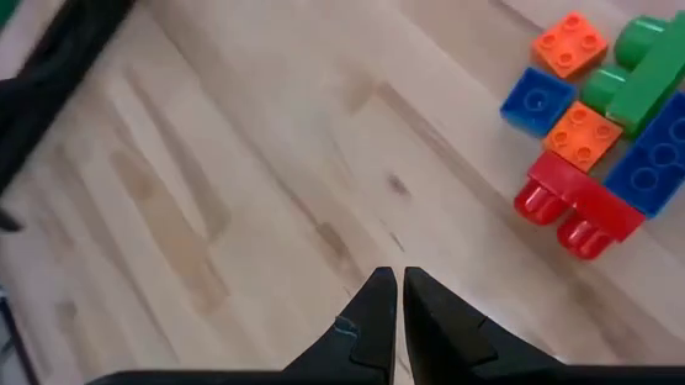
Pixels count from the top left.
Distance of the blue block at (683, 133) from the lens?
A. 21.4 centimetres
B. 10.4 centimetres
A
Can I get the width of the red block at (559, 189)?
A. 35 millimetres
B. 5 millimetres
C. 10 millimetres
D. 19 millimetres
A
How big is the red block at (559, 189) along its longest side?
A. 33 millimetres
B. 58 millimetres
B
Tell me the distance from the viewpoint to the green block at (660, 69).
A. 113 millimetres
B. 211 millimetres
B
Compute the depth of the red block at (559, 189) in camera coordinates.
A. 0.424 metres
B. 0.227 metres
B
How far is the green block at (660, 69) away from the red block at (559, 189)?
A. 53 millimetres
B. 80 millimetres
B
